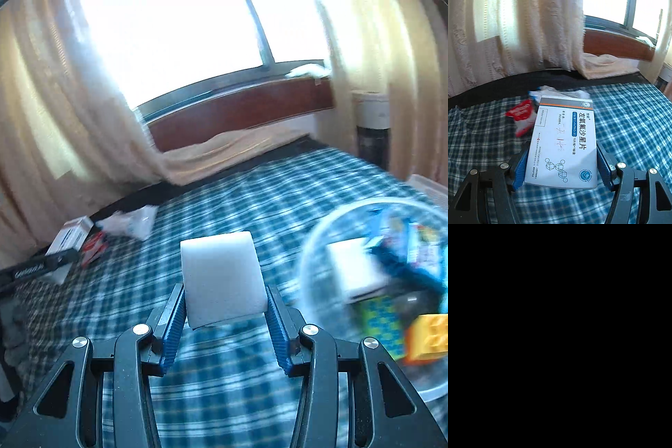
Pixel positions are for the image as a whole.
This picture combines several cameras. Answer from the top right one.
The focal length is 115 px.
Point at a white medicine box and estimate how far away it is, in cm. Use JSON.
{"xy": [563, 140], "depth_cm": 10.5}
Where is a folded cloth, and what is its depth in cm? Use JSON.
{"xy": [604, 65], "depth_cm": 38.4}
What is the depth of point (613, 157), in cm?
8.6
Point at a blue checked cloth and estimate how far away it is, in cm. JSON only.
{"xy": [628, 116], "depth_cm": 27.1}
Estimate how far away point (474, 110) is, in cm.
25.8
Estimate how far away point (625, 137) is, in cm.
22.7
